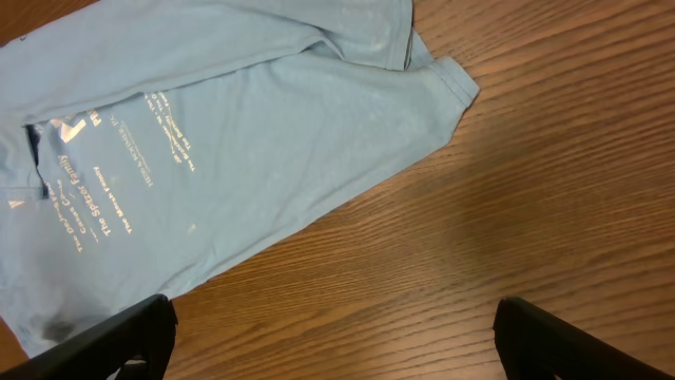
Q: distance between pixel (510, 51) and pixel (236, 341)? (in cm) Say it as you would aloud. Thirty-seven centimetres.
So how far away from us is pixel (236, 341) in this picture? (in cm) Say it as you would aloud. Thirty-seven centimetres.
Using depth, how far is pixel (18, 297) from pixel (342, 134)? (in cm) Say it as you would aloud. Fifty-two centimetres.
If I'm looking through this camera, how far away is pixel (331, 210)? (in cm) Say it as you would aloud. Thirty-one centimetres.
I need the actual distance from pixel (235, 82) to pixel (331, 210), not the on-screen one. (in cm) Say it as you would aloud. Fifteen centimetres.
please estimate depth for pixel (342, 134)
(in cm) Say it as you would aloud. Thirty centimetres.
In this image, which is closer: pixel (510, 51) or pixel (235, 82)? Pixel (510, 51).
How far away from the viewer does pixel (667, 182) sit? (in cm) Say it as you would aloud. Twenty-three centimetres.
